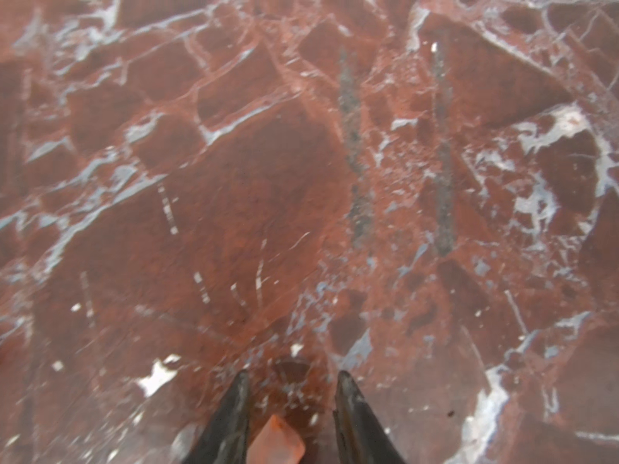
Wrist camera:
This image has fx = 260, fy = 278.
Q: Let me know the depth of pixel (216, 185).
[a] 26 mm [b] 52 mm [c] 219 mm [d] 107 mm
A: d
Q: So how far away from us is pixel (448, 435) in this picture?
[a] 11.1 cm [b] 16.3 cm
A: a
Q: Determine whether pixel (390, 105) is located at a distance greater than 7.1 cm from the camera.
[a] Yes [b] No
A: a
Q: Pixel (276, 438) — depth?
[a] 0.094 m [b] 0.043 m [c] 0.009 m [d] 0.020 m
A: a
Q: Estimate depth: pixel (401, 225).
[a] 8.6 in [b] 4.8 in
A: b
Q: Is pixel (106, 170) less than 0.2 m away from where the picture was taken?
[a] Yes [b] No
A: a
